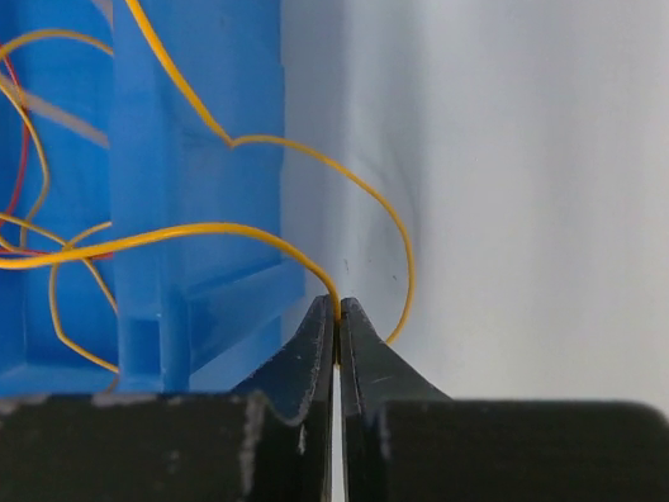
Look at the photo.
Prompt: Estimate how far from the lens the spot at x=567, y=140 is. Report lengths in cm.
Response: 18.2 cm.

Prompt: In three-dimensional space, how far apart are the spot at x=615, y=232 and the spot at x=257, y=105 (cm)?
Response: 13.7 cm.

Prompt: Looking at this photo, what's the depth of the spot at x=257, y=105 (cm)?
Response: 16.8 cm.

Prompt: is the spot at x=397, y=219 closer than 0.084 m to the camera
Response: No.

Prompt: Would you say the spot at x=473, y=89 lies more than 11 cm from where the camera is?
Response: Yes.

